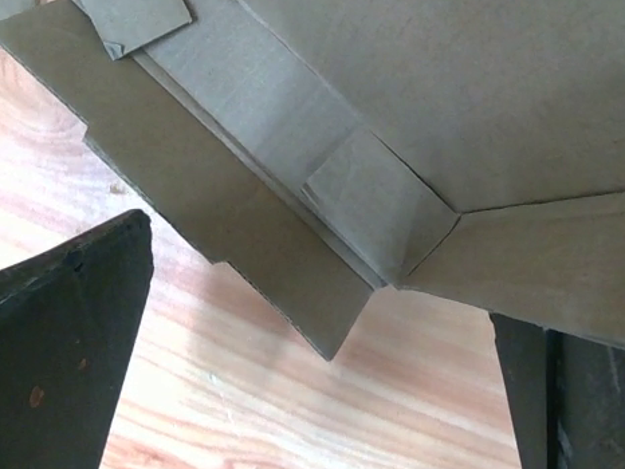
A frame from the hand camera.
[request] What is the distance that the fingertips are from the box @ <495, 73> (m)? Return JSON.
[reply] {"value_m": 0.068}
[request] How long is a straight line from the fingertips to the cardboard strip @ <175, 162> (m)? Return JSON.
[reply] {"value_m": 0.039}
